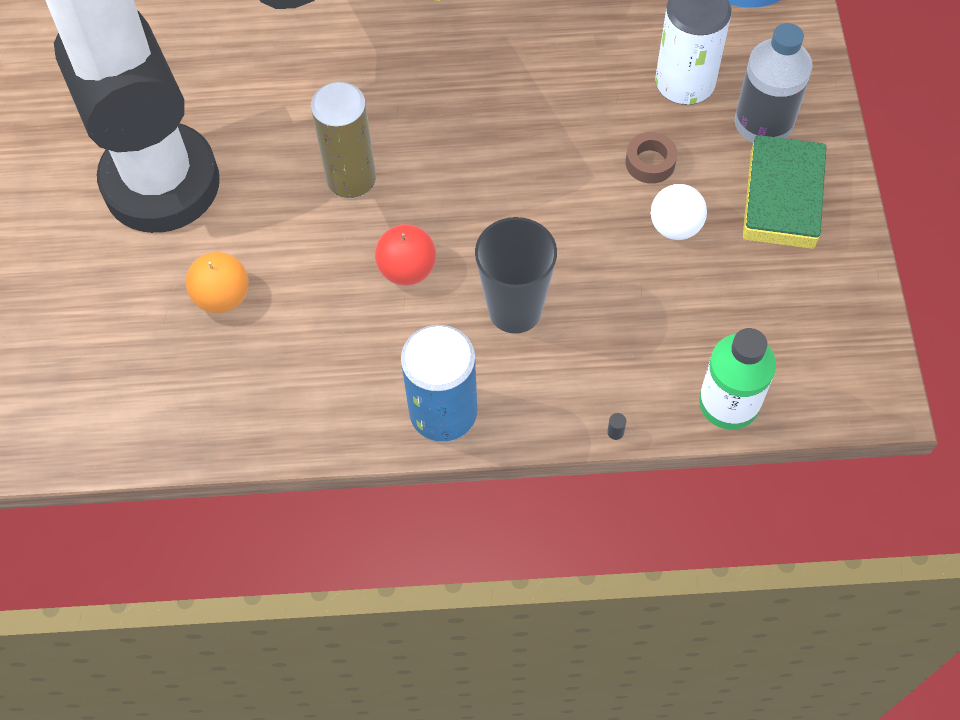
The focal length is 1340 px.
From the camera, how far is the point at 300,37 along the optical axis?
1.508 meters

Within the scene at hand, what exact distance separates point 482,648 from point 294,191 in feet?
1.754

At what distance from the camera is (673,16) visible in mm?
1357

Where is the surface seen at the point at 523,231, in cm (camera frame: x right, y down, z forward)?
(4.1, -12.3, 127.4)

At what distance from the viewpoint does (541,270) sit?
1.303 meters

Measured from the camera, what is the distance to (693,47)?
1368 millimetres

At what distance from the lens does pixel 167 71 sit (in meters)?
1.239

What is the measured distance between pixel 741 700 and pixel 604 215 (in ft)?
1.751

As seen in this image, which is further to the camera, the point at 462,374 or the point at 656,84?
the point at 656,84

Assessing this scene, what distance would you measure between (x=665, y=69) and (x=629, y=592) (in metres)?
0.619

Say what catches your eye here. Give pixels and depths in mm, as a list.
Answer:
- sponge (785,192): 1369 mm
- bottle (774,85): 1343 mm

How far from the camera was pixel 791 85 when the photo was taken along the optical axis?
134.3 centimetres

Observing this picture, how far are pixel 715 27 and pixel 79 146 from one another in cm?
68.6

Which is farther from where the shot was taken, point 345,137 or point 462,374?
point 345,137

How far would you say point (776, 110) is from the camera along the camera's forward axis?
1376mm

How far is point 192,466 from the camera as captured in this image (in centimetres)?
127.4

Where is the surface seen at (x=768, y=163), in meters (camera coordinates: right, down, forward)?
(0.299, -0.204, 1.386)

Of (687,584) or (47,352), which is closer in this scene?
(687,584)
